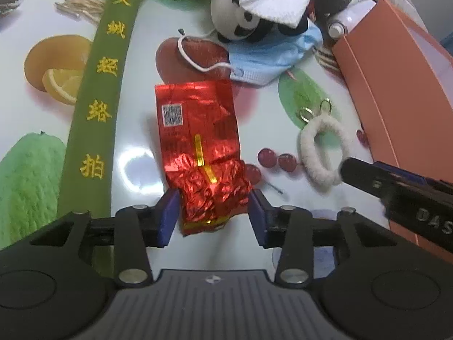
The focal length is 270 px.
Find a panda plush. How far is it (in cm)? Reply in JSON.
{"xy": [241, 15], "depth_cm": 23.8}
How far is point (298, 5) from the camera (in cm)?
23.8
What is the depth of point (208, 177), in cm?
16.9
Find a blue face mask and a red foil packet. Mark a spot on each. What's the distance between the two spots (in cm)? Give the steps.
Blue face mask: pixel (270, 56), depth ≈ 26.9 cm
Red foil packet: pixel (202, 151), depth ≈ 17.4 cm
Offset in the image plane ≈ 11.0 cm
Depth offset = 26.9 − 17.4 = 9.5 cm
Straight-line distance = √(offset in the image plane² + depth offset²) = √(11.0² + 9.5²) = 14.5 cm
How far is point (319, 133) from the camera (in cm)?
26.6
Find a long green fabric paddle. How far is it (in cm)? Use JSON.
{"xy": [106, 85], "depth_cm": 17.2}
